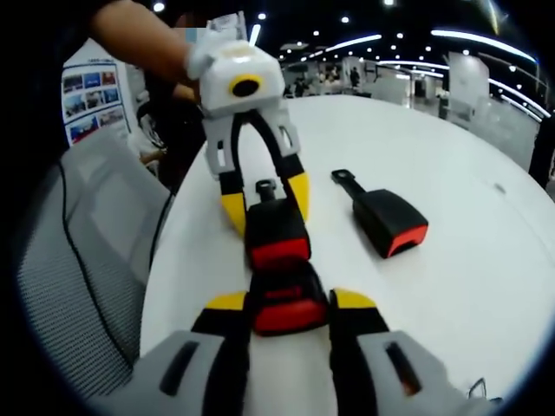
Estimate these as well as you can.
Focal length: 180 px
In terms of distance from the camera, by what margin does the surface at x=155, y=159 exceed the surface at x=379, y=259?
Approximately 1.15m.

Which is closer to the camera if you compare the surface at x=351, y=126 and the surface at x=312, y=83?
I'd say the surface at x=351, y=126.

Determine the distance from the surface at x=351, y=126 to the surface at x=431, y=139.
Roughly 0.25m in a straight line.

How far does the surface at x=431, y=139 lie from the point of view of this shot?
Its depth is about 0.36m.

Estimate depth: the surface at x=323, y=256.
Looks like 0.16m.

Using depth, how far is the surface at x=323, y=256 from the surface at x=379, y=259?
Straight line: 0.05m.

